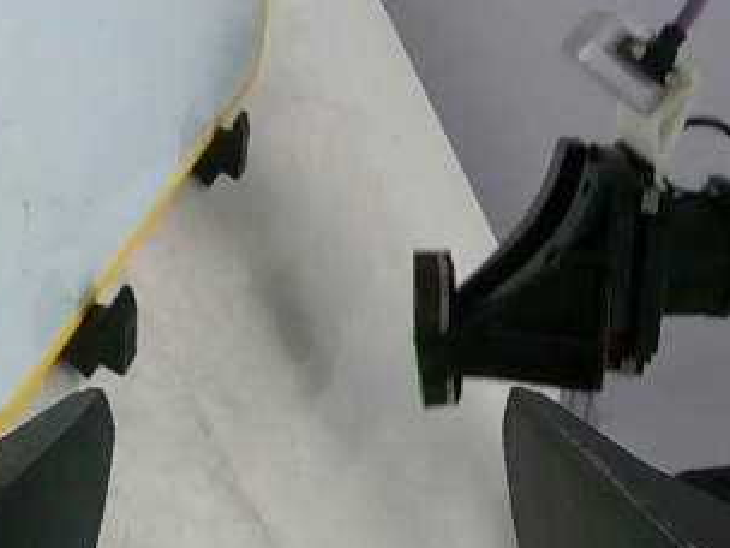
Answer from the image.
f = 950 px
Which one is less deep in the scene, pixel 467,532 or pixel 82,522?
Of pixel 467,532 and pixel 82,522, the one in front from the camera's view is pixel 82,522.
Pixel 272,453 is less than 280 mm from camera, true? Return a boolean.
False
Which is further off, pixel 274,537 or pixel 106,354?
Given pixel 274,537 and pixel 106,354, the farther one from the lens is pixel 274,537.
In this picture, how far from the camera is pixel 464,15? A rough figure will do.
In this image, the depth of pixel 464,15 is roughly 839 mm.
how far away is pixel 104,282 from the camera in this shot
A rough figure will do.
The camera is separated from pixel 104,282 by 321 mm.
